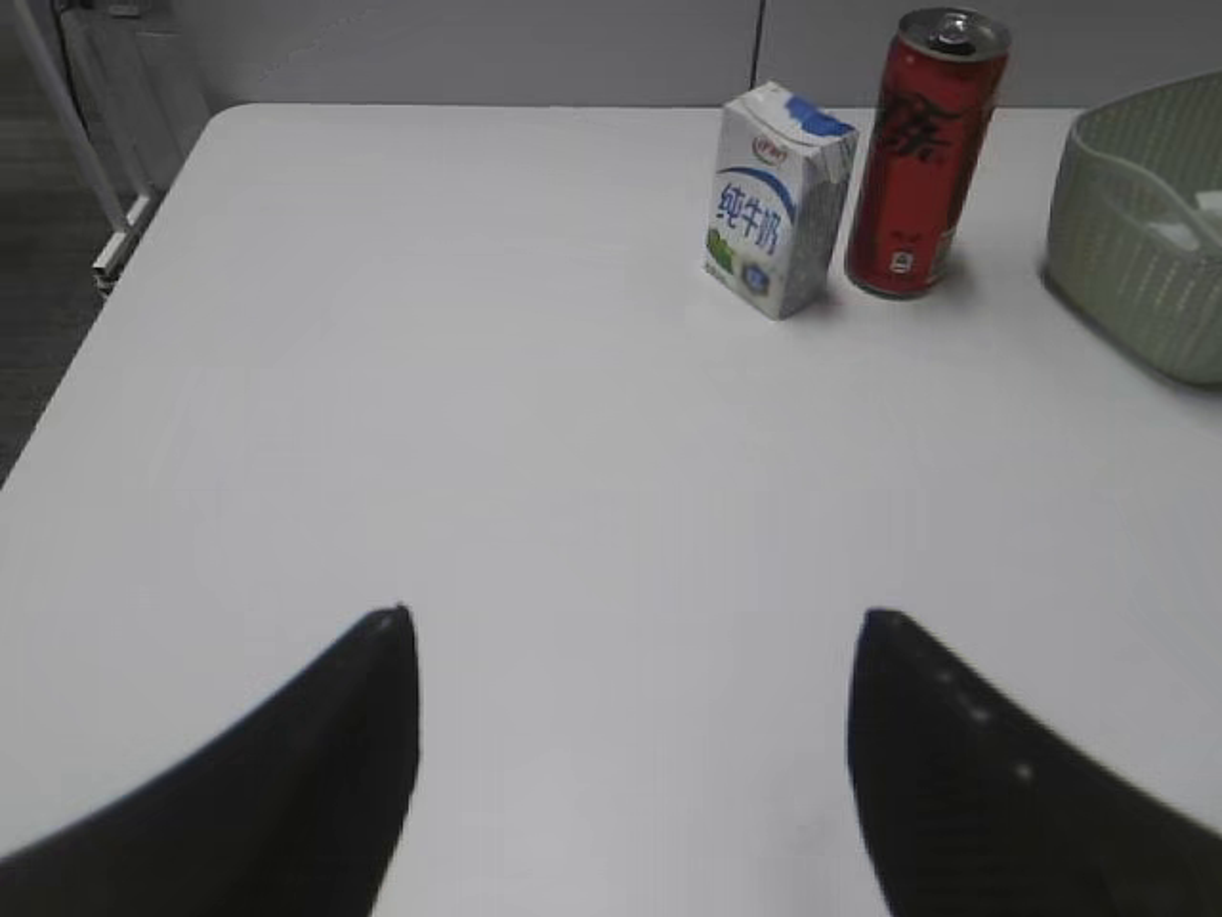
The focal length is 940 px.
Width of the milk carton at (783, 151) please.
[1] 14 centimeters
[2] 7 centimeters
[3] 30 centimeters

[2] 7 centimeters

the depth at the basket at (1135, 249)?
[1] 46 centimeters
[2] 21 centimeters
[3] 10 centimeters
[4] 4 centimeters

[1] 46 centimeters

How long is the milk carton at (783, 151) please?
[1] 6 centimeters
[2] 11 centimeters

[2] 11 centimeters

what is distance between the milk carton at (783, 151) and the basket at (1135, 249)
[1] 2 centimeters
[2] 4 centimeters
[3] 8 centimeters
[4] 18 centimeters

[4] 18 centimeters

